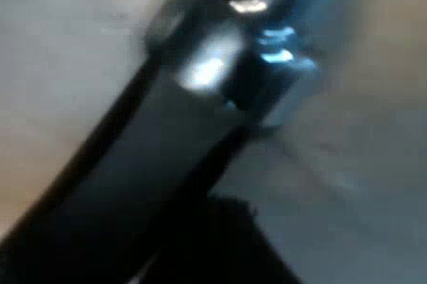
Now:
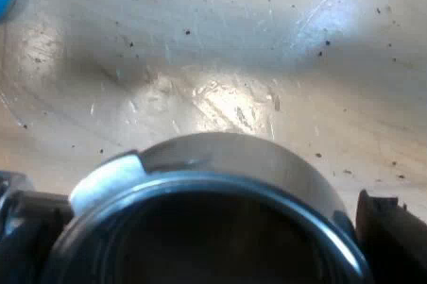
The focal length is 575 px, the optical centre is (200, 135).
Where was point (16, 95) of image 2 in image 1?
out of view
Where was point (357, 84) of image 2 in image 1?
out of view
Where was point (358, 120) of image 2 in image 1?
out of view
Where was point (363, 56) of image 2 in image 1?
out of view
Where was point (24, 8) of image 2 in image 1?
out of view
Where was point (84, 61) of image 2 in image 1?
out of view
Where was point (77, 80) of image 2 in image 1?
out of view
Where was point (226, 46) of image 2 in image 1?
out of view
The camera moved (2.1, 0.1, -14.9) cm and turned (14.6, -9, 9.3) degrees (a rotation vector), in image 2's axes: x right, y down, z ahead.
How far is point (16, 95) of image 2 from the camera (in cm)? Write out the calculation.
In image 1: out of view, so can't triangulate
Depth by eye ~ 27.6 cm
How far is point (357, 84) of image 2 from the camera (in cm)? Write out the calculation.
In image 1: out of view, so can't triangulate
Depth by eye ~ 22.3 cm
